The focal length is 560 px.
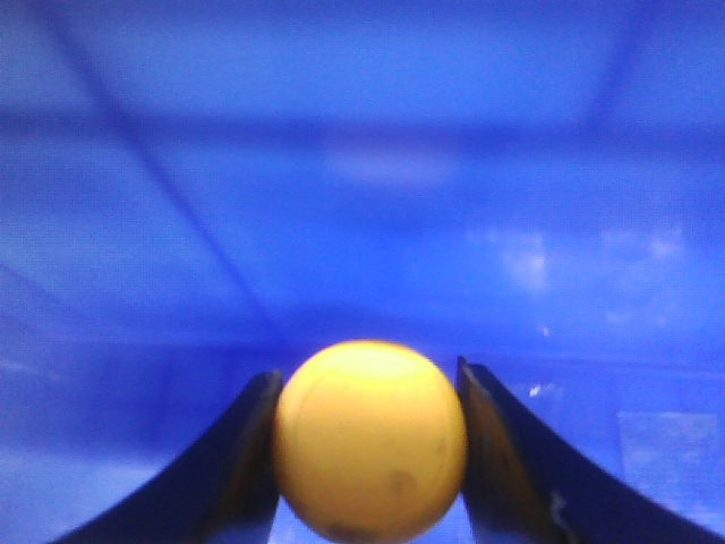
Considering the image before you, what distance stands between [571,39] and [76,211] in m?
0.10

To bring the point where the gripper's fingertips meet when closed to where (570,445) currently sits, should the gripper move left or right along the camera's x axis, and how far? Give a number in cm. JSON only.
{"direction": "right", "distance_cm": 2.8}

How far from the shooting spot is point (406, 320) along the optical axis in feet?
0.53

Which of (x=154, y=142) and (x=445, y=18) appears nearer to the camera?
(x=445, y=18)

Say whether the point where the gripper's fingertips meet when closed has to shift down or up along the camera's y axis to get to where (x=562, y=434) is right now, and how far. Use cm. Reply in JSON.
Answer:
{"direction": "down", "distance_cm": 2.4}

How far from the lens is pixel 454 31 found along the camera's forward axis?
68mm

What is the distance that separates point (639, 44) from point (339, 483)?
7.7cm

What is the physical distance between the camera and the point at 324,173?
0.323 feet

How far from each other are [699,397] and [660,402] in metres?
0.01

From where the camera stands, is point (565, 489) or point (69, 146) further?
point (69, 146)

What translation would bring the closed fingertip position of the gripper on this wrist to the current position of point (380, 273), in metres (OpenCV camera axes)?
(0.002, -0.028, 0.018)

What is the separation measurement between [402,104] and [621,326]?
0.10 metres

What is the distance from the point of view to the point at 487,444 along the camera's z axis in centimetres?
9.2

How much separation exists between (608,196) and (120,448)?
6.73 inches

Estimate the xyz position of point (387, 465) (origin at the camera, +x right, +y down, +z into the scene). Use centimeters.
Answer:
(0.5, 3.5, 9.4)

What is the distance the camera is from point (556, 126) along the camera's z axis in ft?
0.27

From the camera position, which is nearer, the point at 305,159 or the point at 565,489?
the point at 565,489

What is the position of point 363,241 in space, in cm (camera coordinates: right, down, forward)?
(0.1, -0.4, 12.0)

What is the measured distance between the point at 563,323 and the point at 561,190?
0.223 feet

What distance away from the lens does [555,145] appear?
8.6 centimetres

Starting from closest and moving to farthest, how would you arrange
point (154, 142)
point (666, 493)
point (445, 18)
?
1. point (445, 18)
2. point (154, 142)
3. point (666, 493)

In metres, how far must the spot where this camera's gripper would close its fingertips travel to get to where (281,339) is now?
0.08

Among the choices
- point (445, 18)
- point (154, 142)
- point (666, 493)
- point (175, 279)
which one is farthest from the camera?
point (666, 493)

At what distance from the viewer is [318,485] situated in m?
0.09

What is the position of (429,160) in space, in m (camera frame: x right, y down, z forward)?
(0.012, -0.016, 0.092)

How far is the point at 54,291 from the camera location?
16.6cm

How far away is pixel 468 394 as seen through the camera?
10.2 cm
